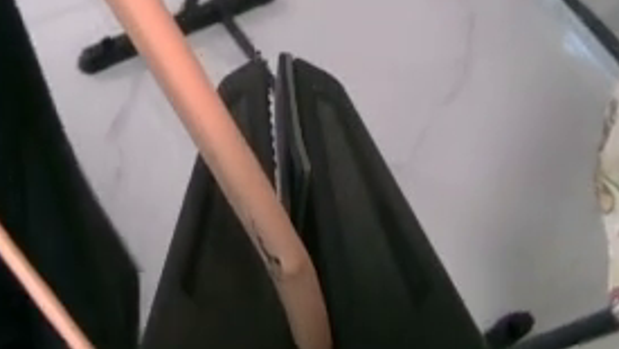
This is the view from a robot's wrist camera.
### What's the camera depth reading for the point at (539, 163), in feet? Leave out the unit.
4.6

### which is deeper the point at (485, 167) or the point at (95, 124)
point at (485, 167)

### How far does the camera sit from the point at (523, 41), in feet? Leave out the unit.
5.0

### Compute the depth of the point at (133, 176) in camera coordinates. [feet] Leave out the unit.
3.8

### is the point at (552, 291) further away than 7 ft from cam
no

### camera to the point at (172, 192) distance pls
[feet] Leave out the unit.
3.8

